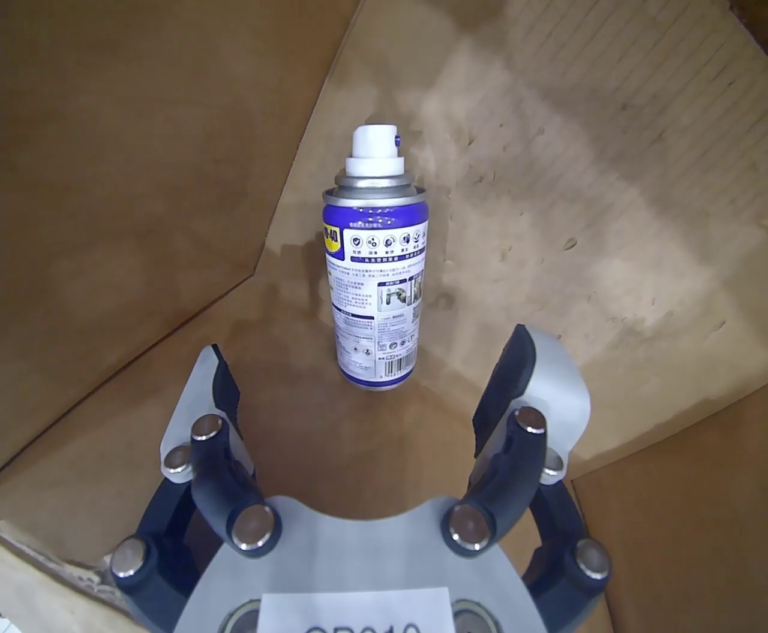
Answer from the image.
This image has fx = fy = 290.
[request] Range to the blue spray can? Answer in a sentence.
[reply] The range from the camera to the blue spray can is 11 centimeters.
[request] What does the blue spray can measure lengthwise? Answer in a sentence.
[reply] Lengthwise, the blue spray can comes in at around 11 centimeters.
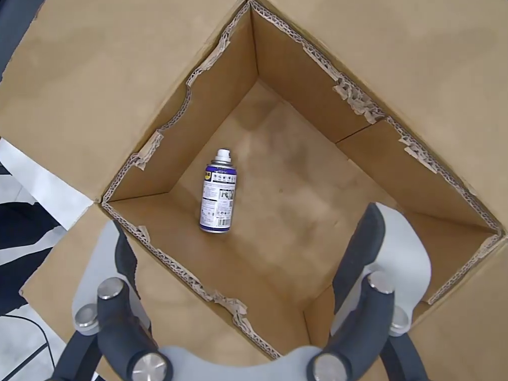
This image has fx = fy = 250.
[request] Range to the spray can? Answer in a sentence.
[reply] The range from the camera to the spray can is 33 centimeters.
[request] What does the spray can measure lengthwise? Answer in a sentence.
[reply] Lengthwise, the spray can comes in at around 12 centimeters.
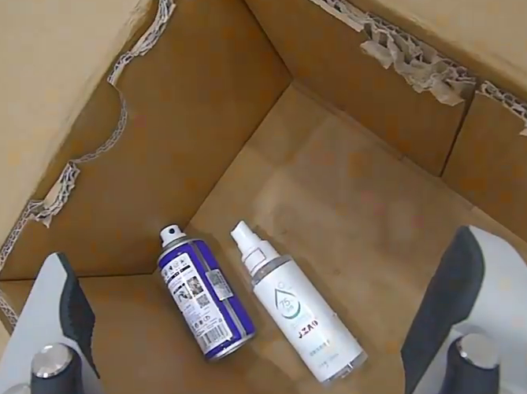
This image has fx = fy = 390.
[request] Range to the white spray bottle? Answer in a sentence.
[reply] The range from the camera to the white spray bottle is 26 centimeters.
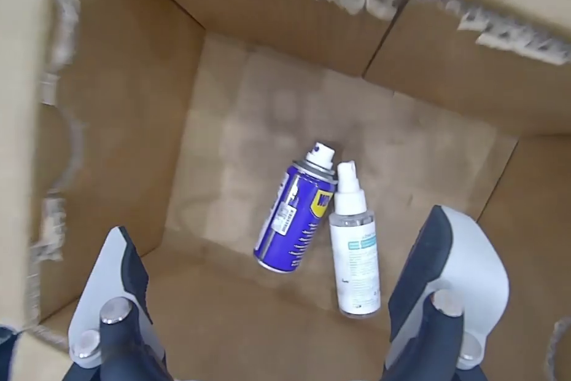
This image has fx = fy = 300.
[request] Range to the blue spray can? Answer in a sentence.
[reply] The range from the camera to the blue spray can is 25 centimeters.
